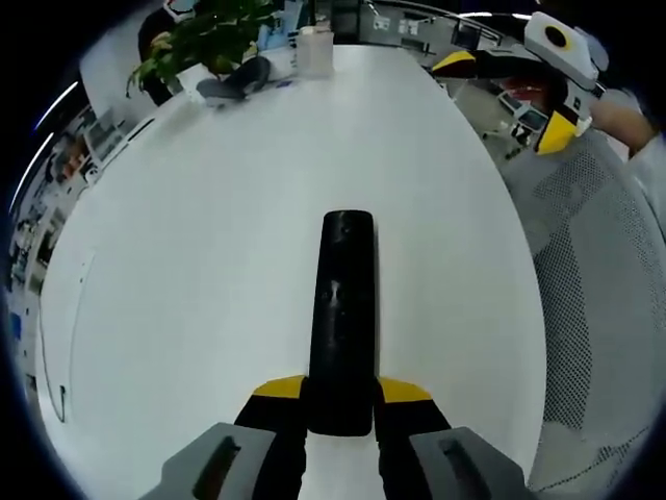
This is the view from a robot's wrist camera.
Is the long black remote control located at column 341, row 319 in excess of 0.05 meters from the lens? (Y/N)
Y

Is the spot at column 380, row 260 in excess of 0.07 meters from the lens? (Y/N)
Y

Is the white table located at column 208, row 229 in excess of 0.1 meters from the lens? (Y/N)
Y

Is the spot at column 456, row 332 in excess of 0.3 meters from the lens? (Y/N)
N

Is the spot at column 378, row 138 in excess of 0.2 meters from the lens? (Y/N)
Y

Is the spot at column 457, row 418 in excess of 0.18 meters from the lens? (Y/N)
N

